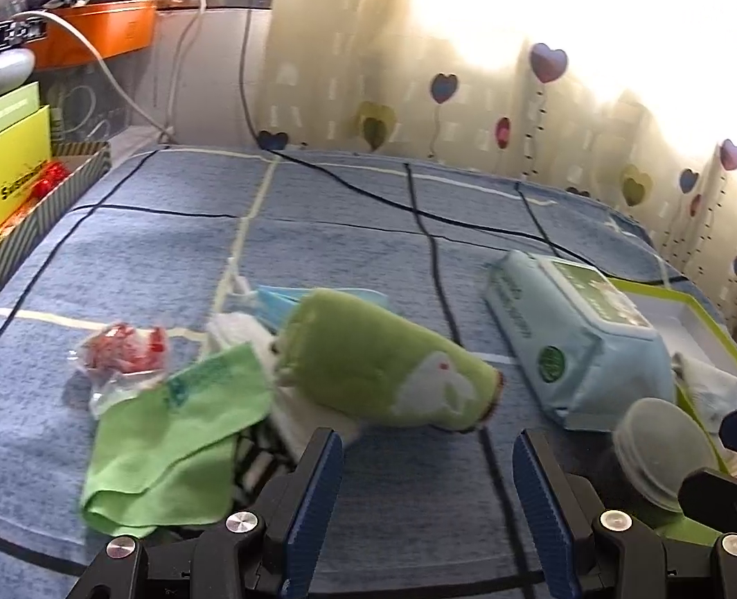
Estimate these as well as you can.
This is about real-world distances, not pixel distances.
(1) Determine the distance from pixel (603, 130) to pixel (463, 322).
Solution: Best guess: 472 millimeters.
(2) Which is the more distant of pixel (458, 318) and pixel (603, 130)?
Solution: I think pixel (603, 130).
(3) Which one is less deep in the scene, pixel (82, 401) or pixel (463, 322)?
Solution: Pixel (82, 401), I think.
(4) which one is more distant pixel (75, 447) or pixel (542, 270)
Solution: Pixel (542, 270) lies farther out.
